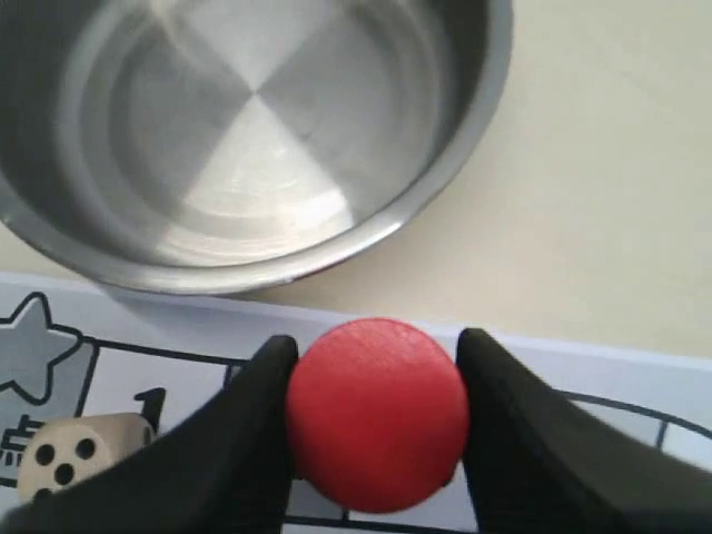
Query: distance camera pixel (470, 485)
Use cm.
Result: about 10.8cm
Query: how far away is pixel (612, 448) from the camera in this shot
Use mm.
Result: about 69mm
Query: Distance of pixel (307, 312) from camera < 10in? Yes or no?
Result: yes
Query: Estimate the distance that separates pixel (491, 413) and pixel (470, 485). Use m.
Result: about 0.026m
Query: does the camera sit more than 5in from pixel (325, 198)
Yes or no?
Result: yes
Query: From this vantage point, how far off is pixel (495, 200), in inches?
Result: about 7.9in
